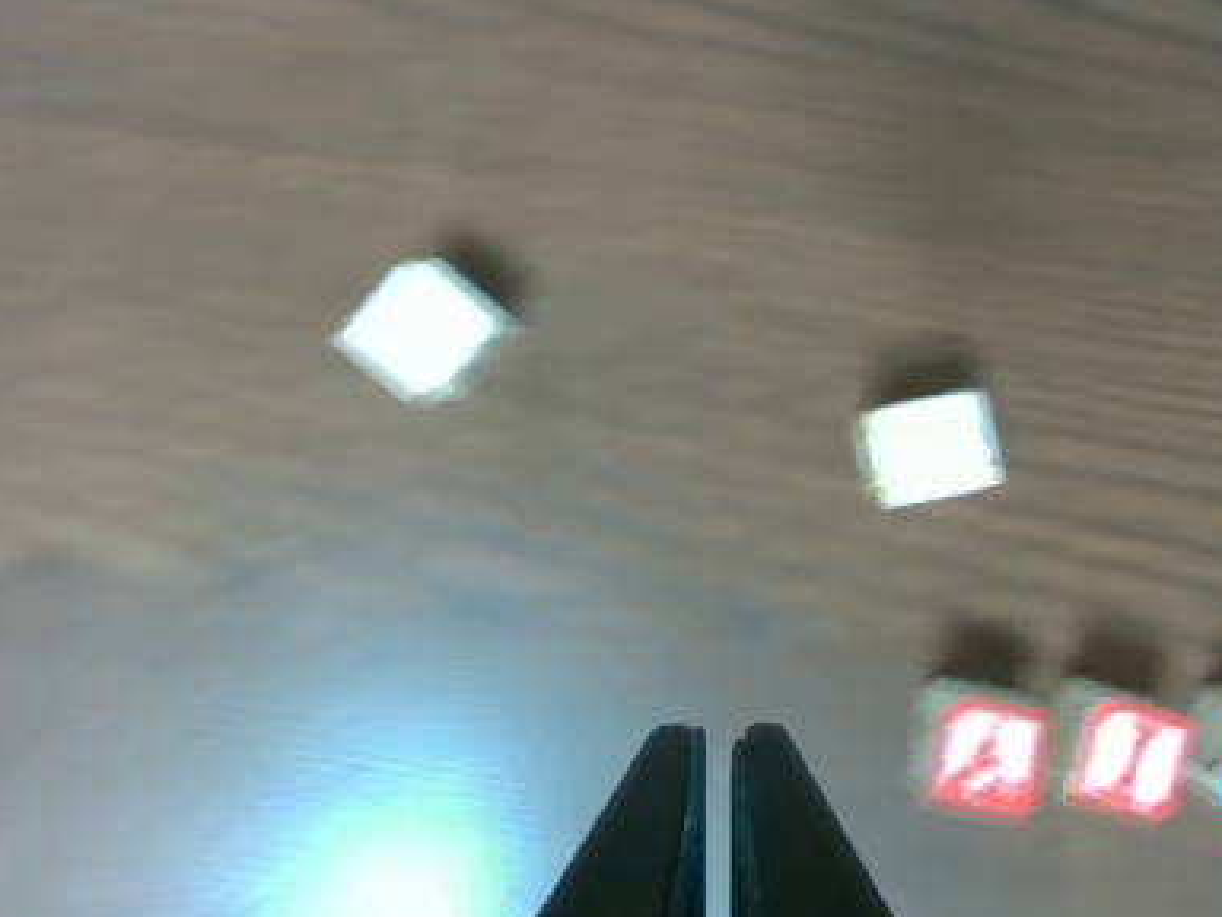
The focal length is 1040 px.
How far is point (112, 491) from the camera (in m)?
0.330
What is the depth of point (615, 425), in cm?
33.4
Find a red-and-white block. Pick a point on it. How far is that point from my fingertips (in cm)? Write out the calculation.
Where the fingertips would meet: pixel (702, 778), depth ≈ 9.5 cm
Red-and-white block: pixel (1131, 733), depth ≈ 30.1 cm
Ahead = object depth - fingertip depth = 30.1 - 9.5 = 20.6 cm
Right of the fingertips ≈ 12.3 cm
Down from the fingertips ≈ 6.0 cm
Total distance = sqrt(ahead^2 + right^2 + down^2) = sqrt(20.6^2 + 12.3^2 + 6.0^2) = 24.7 cm
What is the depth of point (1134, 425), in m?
0.337
